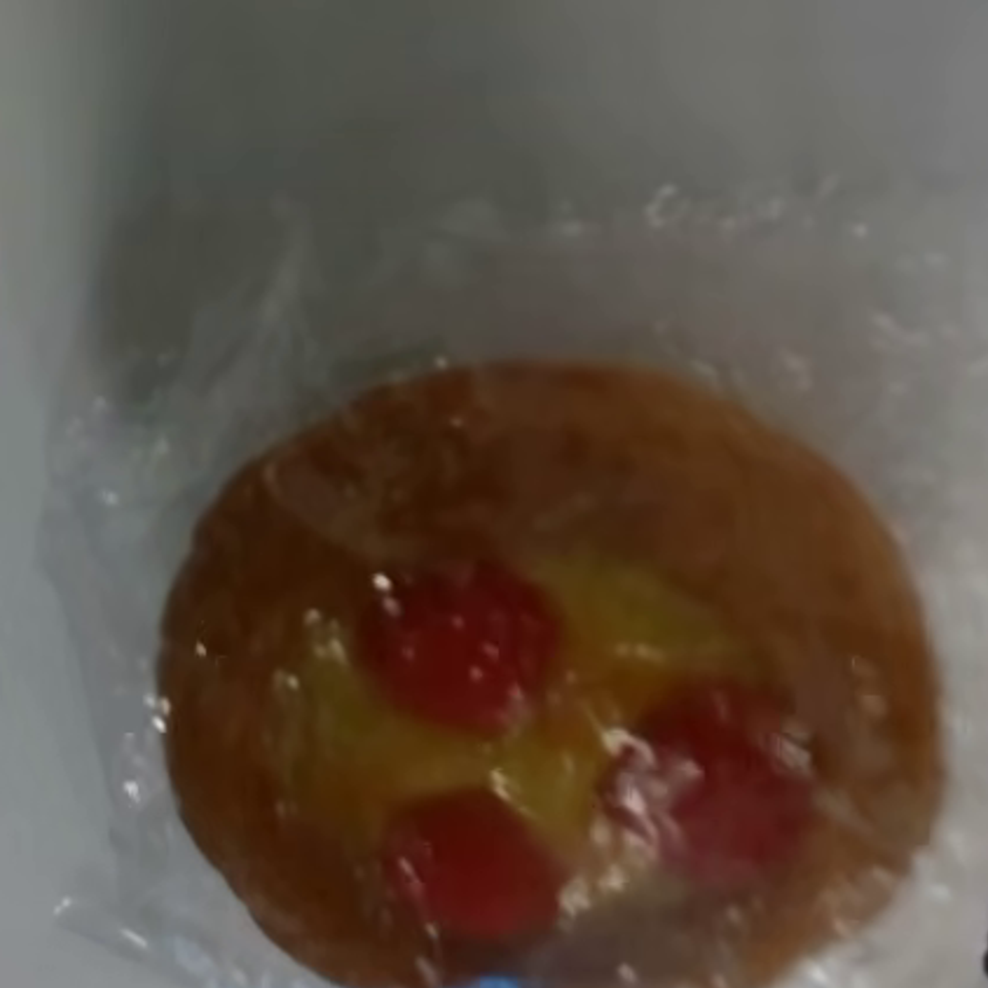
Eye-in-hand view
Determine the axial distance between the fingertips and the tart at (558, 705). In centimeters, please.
0.6 cm
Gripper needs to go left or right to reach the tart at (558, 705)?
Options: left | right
right
